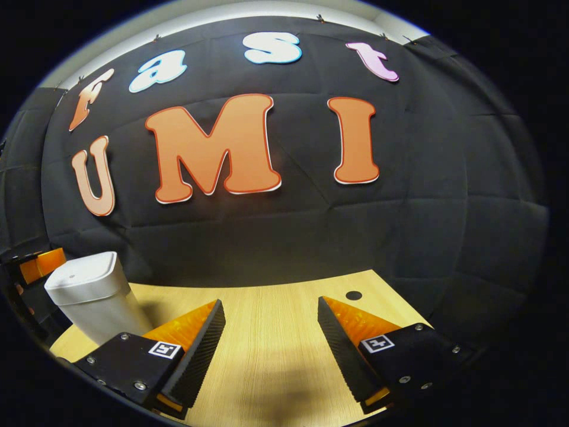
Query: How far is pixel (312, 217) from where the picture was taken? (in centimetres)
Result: Maybe 55.4 centimetres.
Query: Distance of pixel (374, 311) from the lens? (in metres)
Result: It's about 0.445 metres away.
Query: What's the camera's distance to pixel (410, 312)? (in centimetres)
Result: Its depth is about 39.9 centimetres.
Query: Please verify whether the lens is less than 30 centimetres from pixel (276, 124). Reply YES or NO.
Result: NO
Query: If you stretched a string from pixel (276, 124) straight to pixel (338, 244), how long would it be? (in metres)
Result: They're about 0.434 metres apart.
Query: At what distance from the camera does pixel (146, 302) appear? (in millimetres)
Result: I'd say 480 millimetres.
